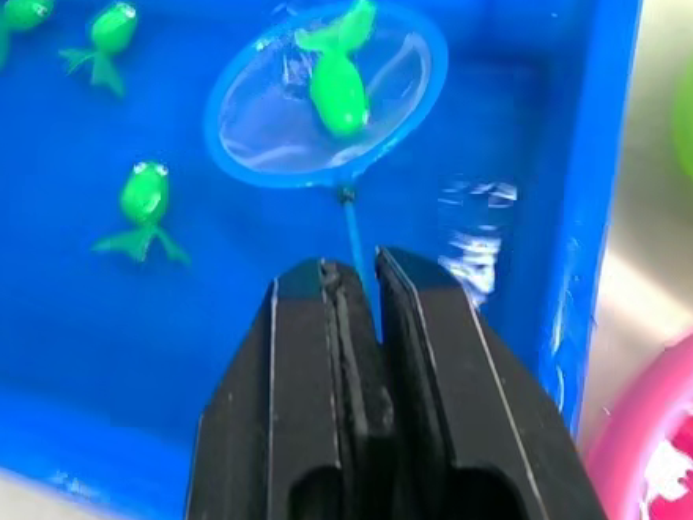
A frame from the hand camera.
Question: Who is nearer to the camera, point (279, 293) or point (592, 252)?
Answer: point (279, 293)

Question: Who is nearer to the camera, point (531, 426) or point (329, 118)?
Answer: point (531, 426)

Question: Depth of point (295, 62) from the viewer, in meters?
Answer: 0.192 metres

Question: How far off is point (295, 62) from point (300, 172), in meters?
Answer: 0.040 metres

